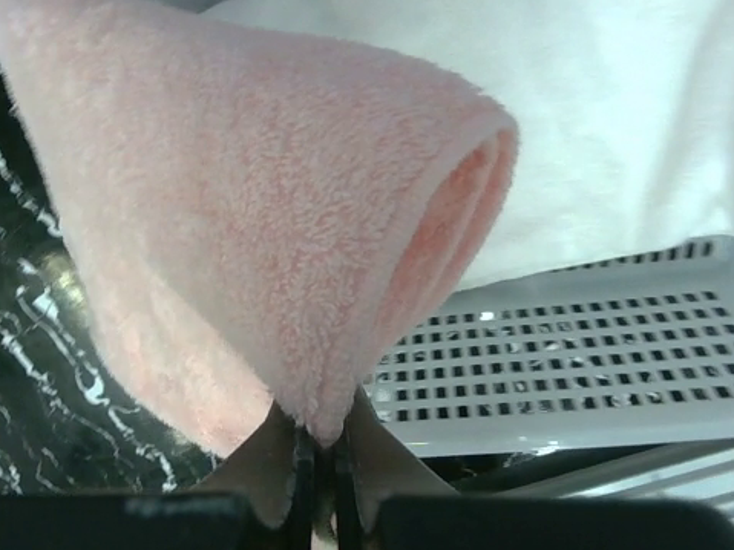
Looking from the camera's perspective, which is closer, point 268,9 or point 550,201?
point 268,9

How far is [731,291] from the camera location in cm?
34.5

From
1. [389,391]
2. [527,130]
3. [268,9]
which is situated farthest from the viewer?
[389,391]

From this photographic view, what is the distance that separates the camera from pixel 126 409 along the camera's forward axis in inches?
17.21

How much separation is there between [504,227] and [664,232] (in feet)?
0.276

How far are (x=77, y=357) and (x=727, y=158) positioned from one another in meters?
0.415

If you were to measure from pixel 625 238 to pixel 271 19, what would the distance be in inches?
8.33

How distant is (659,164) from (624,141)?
0.022 metres

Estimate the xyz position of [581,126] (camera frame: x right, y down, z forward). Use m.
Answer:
(0.103, -0.071, 0.298)

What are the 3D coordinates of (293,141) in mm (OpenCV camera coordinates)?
(-14, -25, 114)

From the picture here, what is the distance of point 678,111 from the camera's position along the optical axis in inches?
11.43

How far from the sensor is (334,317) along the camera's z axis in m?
0.104

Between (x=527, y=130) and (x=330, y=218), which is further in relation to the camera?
(x=527, y=130)

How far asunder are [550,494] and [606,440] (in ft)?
0.571

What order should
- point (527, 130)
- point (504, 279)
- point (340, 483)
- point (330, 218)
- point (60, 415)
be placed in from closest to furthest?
point (340, 483), point (330, 218), point (527, 130), point (504, 279), point (60, 415)

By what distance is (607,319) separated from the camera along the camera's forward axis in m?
0.347

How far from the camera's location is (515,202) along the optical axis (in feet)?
1.031

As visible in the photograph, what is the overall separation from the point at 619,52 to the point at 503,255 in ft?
0.361

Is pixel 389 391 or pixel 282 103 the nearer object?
pixel 282 103

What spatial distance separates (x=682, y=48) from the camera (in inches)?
10.92

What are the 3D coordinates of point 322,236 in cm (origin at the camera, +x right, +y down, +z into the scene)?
(-0.8, -0.7, 10.6)

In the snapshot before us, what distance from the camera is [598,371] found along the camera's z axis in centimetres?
31.9

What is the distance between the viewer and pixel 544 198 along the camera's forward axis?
31.4 centimetres
